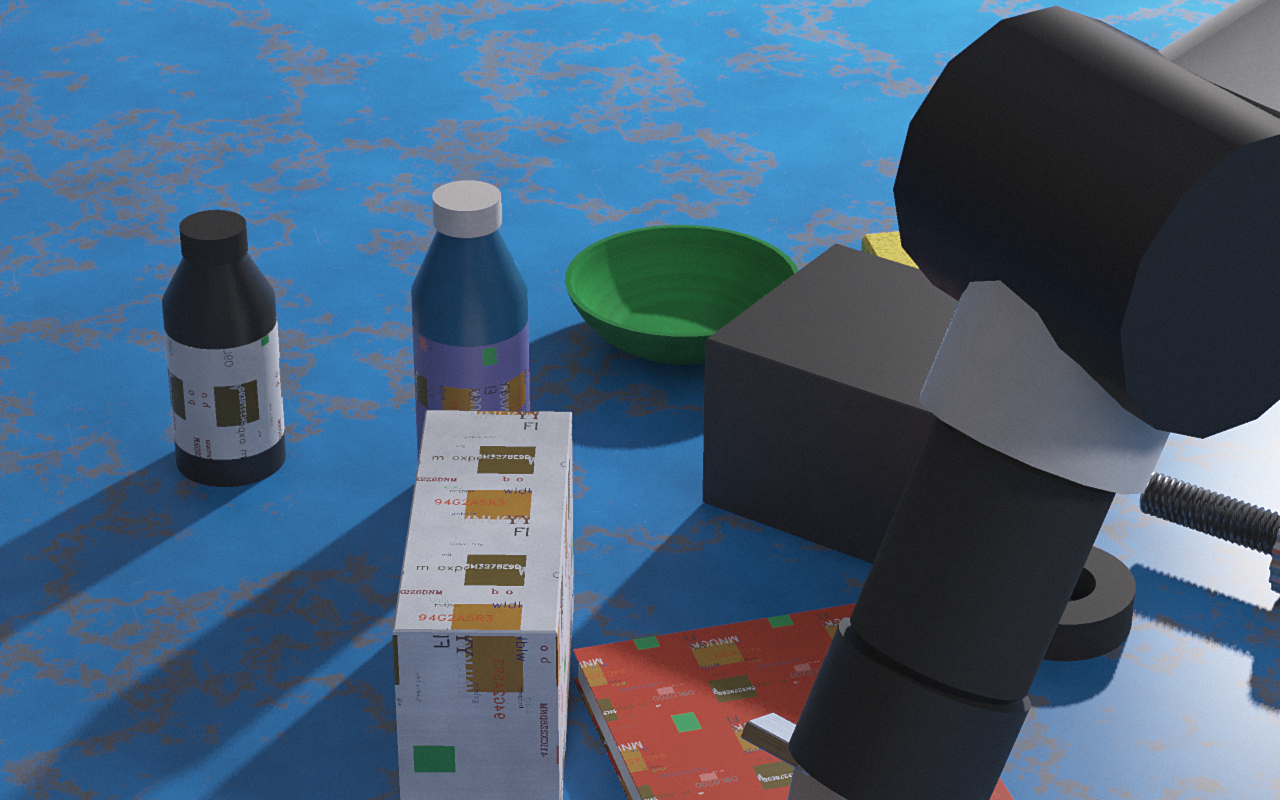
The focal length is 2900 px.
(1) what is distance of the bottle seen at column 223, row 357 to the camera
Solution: around 1.31 meters
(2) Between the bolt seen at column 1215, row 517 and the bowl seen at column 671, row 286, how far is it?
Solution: around 0.34 meters
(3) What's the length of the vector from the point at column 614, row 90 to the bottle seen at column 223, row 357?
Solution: around 0.48 meters
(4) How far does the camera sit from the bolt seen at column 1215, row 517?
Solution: around 1.27 meters
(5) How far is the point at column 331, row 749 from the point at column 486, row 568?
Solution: around 0.12 meters
